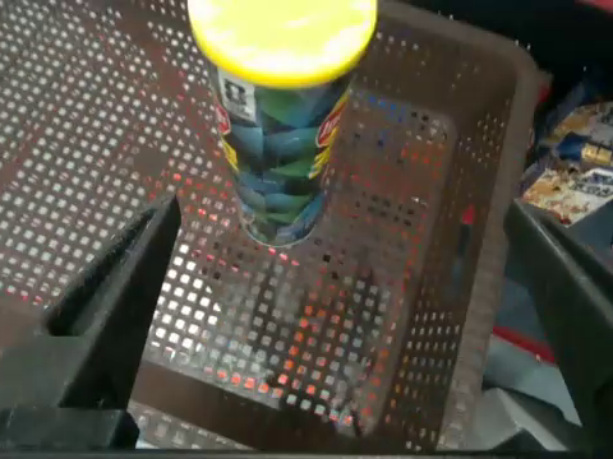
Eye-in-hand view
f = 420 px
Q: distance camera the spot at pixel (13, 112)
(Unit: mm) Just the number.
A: 384
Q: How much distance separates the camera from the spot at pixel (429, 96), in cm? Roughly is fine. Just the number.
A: 39
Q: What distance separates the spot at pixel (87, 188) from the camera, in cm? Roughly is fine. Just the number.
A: 37
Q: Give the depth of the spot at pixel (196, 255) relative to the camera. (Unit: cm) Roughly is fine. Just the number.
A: 36
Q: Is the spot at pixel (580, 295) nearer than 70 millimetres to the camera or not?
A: No
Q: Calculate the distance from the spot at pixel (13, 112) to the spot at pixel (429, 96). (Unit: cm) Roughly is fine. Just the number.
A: 38
